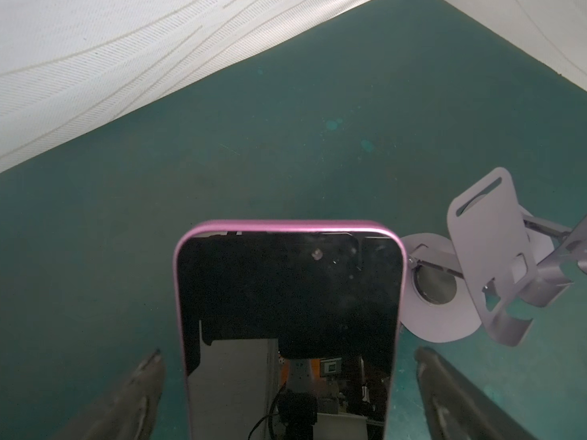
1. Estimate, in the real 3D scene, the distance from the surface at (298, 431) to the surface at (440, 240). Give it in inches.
7.9 in
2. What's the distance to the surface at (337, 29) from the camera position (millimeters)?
353 mm
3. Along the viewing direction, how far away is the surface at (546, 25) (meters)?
0.371 m
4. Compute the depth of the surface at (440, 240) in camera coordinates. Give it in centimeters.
24.1 cm
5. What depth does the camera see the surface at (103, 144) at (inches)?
10.0 in
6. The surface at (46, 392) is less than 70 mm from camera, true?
no
